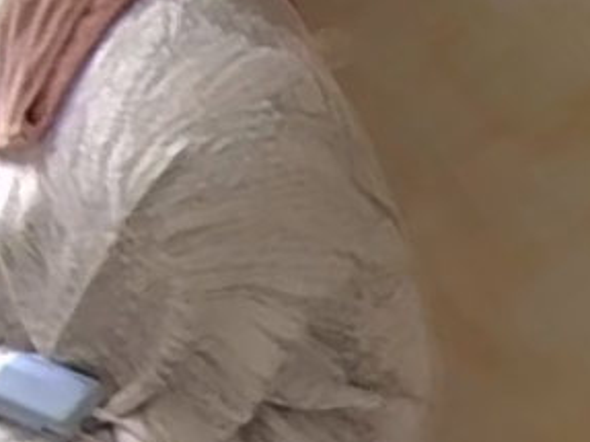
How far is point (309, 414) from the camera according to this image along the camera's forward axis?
120.4cm

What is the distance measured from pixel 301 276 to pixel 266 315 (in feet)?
0.164

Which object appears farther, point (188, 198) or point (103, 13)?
point (103, 13)

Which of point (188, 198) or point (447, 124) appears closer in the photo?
point (188, 198)

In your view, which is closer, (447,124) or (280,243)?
(280,243)

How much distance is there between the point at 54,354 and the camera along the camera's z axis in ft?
3.992

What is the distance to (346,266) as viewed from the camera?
1.123 meters

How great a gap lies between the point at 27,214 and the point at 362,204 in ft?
1.154

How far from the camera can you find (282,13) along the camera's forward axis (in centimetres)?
127.7

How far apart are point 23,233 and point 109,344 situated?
167mm

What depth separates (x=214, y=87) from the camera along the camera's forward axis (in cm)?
115.5

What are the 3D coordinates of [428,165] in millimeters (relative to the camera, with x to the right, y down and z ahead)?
(253, -106, 2353)

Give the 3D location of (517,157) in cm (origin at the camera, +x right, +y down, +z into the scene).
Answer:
(43.5, -12.6, 244.5)

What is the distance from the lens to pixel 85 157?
1174 millimetres

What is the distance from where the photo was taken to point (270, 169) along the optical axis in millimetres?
1098

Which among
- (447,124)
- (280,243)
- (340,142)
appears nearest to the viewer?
(280,243)

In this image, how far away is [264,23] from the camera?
123.6 centimetres

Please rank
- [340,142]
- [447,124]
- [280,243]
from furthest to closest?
[447,124] > [340,142] > [280,243]

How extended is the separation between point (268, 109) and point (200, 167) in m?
0.088

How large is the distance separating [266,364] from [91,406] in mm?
174

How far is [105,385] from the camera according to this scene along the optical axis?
1177 mm

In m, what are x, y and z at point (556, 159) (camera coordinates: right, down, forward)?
(0.516, -0.122, 2.472)

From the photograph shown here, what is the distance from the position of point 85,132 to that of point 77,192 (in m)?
0.060
